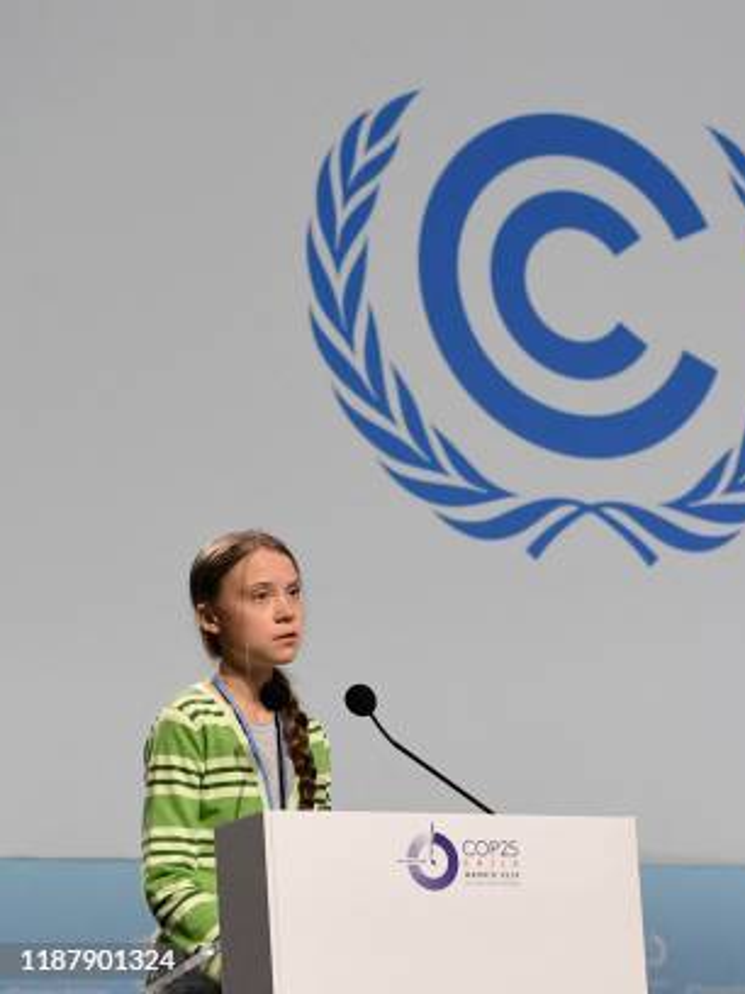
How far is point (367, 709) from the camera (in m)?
6.242
